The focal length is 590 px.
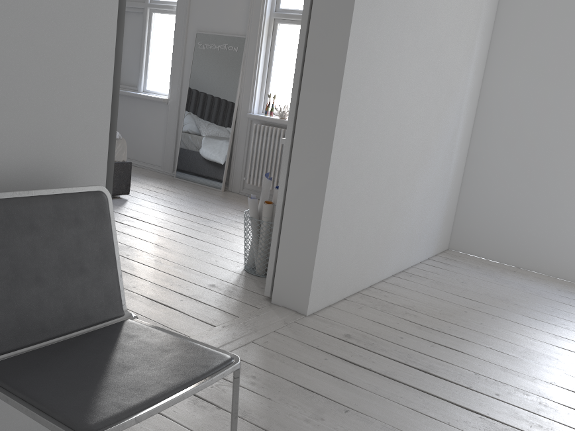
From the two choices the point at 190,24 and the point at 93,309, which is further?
the point at 190,24

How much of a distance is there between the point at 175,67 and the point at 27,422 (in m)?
5.14

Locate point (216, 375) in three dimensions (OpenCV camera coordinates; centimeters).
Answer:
(-16, 37, 135)

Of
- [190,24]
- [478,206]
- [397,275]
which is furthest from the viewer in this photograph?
[190,24]

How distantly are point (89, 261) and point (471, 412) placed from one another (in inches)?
61.8

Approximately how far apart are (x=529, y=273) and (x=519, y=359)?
6.06 feet

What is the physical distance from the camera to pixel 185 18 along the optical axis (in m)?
6.18

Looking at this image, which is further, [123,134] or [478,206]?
[123,134]

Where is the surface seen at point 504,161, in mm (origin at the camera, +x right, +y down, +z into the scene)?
(1709, -428, 4583)

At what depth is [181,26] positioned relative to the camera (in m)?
6.23

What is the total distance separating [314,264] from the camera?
296 centimetres

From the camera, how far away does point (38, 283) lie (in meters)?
1.42

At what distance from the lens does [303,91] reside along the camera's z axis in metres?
2.88

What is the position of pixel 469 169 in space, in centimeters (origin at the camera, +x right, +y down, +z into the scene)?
(148, -37, 474)

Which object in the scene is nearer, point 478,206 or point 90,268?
point 90,268

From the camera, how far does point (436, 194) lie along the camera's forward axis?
4309 mm

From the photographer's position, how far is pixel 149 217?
4562mm

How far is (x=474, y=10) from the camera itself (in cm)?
408

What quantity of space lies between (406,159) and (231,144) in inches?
109

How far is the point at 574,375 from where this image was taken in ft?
8.96

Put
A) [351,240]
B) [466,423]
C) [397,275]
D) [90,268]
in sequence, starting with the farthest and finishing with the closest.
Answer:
[397,275] > [351,240] > [466,423] > [90,268]

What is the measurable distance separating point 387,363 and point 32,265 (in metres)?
1.67

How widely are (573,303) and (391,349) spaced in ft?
5.91
